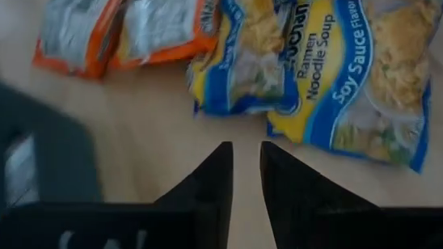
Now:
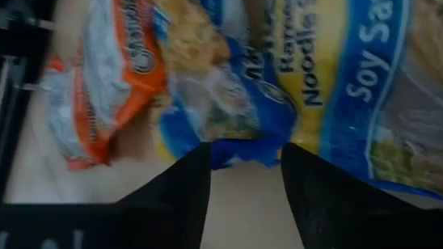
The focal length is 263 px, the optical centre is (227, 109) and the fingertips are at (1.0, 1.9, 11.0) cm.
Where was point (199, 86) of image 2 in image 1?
[251, 59]
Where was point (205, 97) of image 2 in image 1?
[253, 66]
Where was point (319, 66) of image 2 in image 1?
[322, 79]
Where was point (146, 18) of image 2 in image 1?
[218, 0]
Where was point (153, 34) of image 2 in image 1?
[222, 13]
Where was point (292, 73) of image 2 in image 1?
[304, 79]
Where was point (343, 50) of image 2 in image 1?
[338, 73]
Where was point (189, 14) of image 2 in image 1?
[271, 17]
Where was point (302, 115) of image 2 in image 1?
[302, 104]
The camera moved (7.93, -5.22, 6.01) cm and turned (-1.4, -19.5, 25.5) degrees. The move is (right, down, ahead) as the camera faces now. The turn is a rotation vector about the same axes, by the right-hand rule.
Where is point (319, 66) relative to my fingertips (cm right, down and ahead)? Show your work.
In image 1: (322, 79)
Lens distortion: small
With the camera's turn undone = (322, 79) rotated by (1.4, 19.5, -25.5) degrees = (409, -2)
Disparity in x = 409 − 319 = 90 px
Pixels from centre = 409 − 227 = 182 px
Depth = (focal length × move right − pixels from centre × move ahead) ÷ disparity = (263 × 7.93 − 182 × 6.01) ÷ 90 = (2085.59 − 1093.82) ÷ 90 = 991.77 ÷ 90 = 11.0 cm
Right of the camera = (x − centre x) × depth ÷ focal length = (319 − 227) × 11.0 ÷ 263 = 3.8 cm
Down from the camera = (y − centre y) × depth ÷ focal length = (66 − 109) × 11.0 ÷ 263 = -1.8 cm
From the fingertips = (right, down, depth) − fingertips = (3.8, -1.8, 11.0) − (1.0, 1.9, 11.0) = (2.8, -3.7, 0.0) cm
Between the fingers? no
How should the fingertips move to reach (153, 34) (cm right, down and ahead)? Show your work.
In image 1: (222, 13)
Lens distortion: small
With the camera's turn undone = (222, 13) rotated by (1.4, 19.5, -25.5) degrees = (267, -5)
Disparity in x = 267 − 153 = 114 px
Pixels from centre = 267 − 227 = 40 px
Depth = (focal length × move right − pixels from centre × move ahead) ÷ disparity = (263 × 7.93 − 40 × 6.01) ÷ 114 = (2085.59 − 240.4) ÷ 114 = 1845.19 ÷ 114 = 16.2 cm
Right of the camera = (x − centre x) × depth ÷ focal length = (153 − 227) × 16.2 ÷ 263 = -4.6 cm
Down from the camera = (y − centre y) × depth ÷ focal length = (34 − 109) × 16.2 ÷ 263 = -4.6 cm
From the fingertips = (right, down, depth) − fingertips = (-4.6, -4.6, 16.2) − (1.0, 1.9, 11.0) = (-5.6, -6.5, 5.2) cm
Between the fingers? no
